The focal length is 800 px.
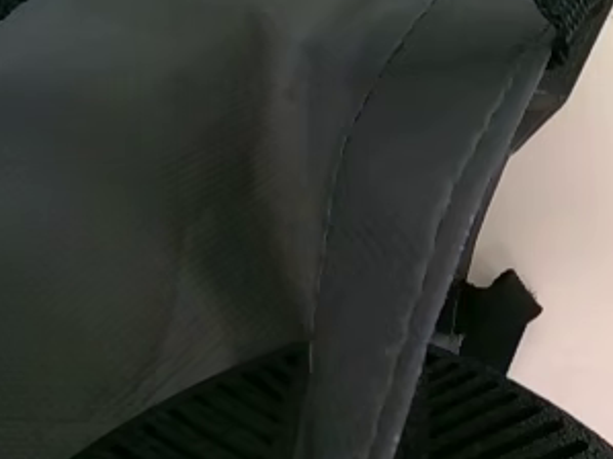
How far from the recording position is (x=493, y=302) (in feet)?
1.14

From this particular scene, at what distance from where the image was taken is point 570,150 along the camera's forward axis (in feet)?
1.27

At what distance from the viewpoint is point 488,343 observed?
339 mm

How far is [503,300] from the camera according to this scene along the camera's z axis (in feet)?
1.15

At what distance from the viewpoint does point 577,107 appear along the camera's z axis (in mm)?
397

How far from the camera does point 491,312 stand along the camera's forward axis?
0.35 metres

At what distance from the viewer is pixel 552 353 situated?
353mm

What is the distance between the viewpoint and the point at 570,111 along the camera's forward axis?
39.5 cm

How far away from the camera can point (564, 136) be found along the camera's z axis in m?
0.39
